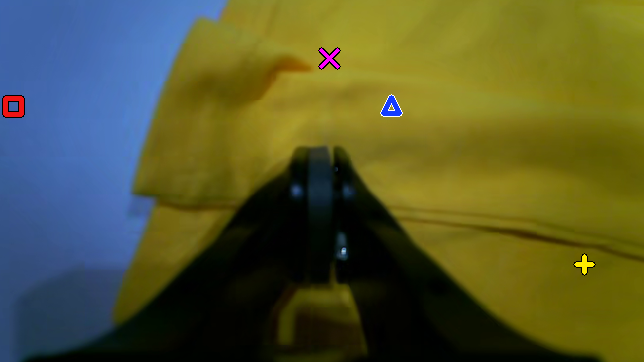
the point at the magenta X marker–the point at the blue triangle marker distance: 4cm
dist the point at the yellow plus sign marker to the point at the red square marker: 24cm
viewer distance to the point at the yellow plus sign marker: 12cm
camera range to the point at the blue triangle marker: 13cm
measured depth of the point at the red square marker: 13cm
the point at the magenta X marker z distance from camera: 14cm
